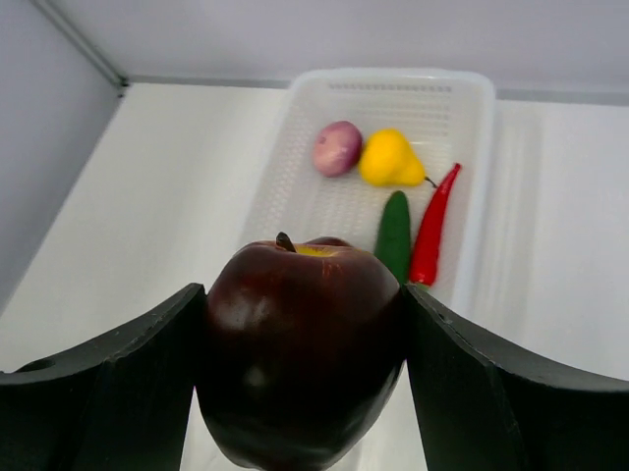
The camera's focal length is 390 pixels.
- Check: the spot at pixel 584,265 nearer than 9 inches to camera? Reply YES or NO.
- NO
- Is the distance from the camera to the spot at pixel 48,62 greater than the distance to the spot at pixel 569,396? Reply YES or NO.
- YES
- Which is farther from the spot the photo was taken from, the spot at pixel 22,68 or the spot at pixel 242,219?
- The spot at pixel 22,68
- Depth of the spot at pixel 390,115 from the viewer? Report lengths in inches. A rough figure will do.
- 21 inches
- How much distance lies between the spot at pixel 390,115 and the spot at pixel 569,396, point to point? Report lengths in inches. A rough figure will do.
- 21 inches
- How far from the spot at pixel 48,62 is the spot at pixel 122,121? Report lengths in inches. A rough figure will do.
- 6 inches
